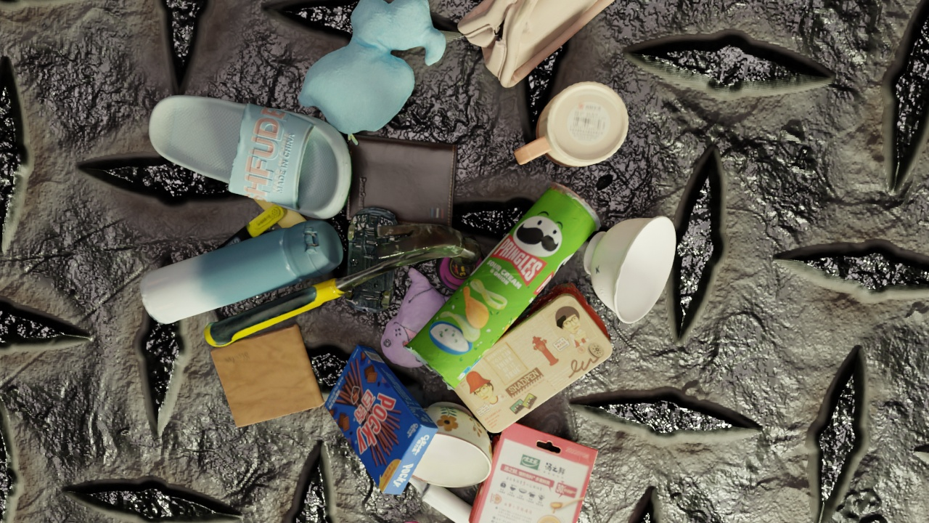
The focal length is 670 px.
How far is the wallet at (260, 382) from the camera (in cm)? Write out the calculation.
Opposite edges: (223, 391), (311, 364)
Actual size ~ 10.8 cm
Size in pixels = sqrt((311 - 223)**2 + (391 - 364)**2) = 92 px
Distance from the camera = focal length * actual size / size in pixels = 670 * 10.8 / 92 = 78.7 cm
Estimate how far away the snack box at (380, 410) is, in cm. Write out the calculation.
Opposite edges: (357, 346), (399, 494)
Actual size ~ 16.7 cm
Size in pixels = sqrt((399 - 357)**2 + (494 - 346)**2) = 154 px
Distance from the camera = focal length * actual size / size in pixels = 670 * 16.7 / 154 = 72.7 cm
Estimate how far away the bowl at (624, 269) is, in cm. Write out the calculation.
Opposite edges: (629, 218), (629, 323)
Actual size ~ 11.2 cm
Size in pixels = 323 - 218 = 105 px
Distance from the camera = focal length * actual size / size in pixels = 670 * 11.2 / 105 = 71.5 cm
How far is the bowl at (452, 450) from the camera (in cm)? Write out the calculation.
Opposite edges: (449, 402), (449, 488)
Actual size ~ 9.7 cm
Size in pixels = 488 - 402 = 86 px
Distance from the camera = focal length * actual size / size in pixels = 670 * 9.7 / 86 = 75.6 cm
